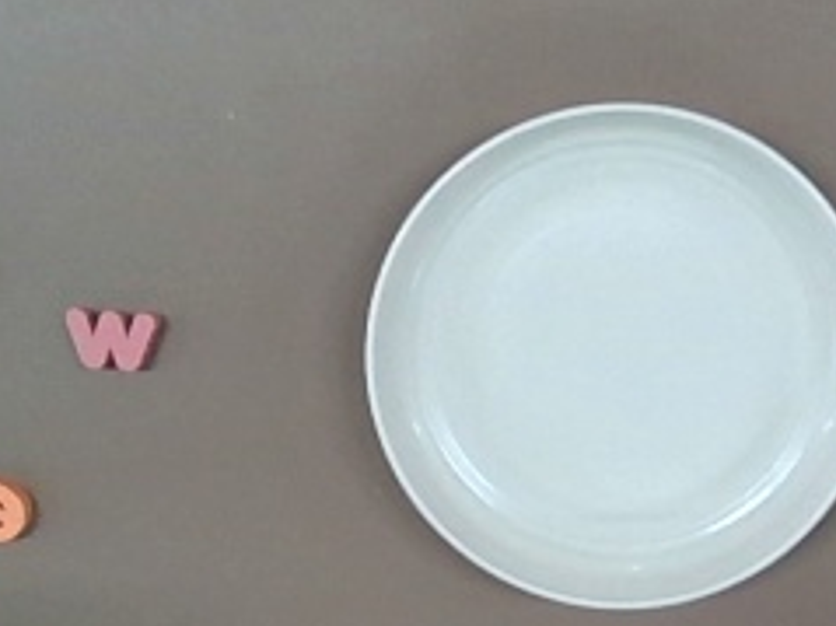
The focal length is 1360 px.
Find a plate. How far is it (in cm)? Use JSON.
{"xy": [624, 313], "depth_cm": 53.9}
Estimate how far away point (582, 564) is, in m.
0.556
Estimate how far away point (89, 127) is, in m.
0.531
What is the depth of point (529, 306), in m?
0.539
